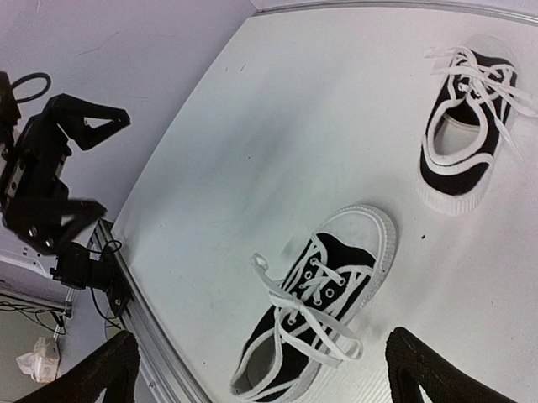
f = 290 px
L/R of the shoe near column 479, row 94 w.r.t. gripper: right
vertical error from the gripper axis to the shoe near column 479, row 94, wrist view (millimeters): 86 up
gripper advance to level with the shoe near column 479, row 94 (millimeters): 172
